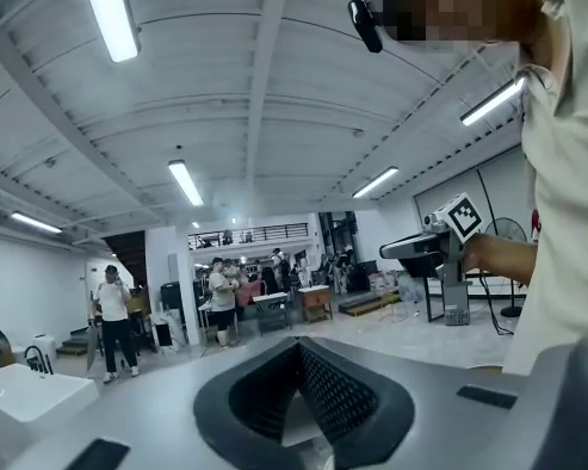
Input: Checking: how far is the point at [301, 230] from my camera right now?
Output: 5.26 m.
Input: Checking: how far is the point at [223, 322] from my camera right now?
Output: 2.74 m.
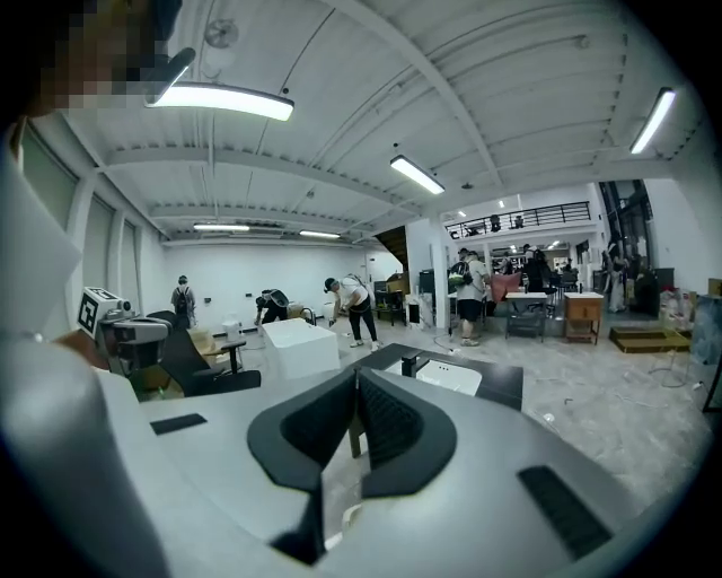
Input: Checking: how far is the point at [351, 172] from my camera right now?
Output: 2.36 m.
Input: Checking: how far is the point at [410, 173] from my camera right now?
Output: 1.96 m.
